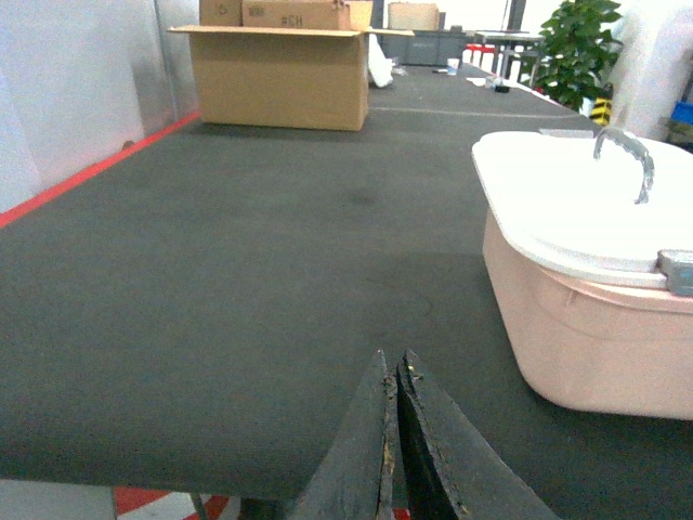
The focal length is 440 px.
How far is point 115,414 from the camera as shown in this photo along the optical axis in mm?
374

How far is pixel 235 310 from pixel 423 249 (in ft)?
0.909

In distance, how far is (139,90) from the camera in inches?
42.58

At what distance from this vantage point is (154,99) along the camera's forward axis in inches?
45.66

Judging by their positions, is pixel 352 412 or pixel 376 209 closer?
pixel 352 412

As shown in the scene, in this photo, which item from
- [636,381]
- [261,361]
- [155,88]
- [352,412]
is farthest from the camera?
[155,88]

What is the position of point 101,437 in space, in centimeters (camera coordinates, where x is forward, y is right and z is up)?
(36.2, -21.2, -14.0)

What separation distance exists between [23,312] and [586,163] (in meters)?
0.629

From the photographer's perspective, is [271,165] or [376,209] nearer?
[376,209]

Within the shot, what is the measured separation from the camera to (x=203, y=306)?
19.51 inches

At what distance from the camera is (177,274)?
55.3 centimetres

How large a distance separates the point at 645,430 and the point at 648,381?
6.4cm

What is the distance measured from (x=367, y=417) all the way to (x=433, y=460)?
15 mm

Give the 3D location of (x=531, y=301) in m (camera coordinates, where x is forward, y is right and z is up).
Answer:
(0.353, 0.144, -0.026)

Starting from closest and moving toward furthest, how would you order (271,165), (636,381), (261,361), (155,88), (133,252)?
(636,381)
(261,361)
(133,252)
(271,165)
(155,88)

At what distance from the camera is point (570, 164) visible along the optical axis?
450 millimetres

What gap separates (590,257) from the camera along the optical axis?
10.90 inches

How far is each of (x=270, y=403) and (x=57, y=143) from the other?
754mm

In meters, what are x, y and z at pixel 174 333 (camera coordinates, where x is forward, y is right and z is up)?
(0.456, -0.189, -0.067)

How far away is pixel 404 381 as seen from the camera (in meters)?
0.088

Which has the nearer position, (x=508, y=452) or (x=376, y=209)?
(x=508, y=452)

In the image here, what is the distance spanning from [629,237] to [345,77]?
99.6 centimetres

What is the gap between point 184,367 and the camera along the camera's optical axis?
414 millimetres
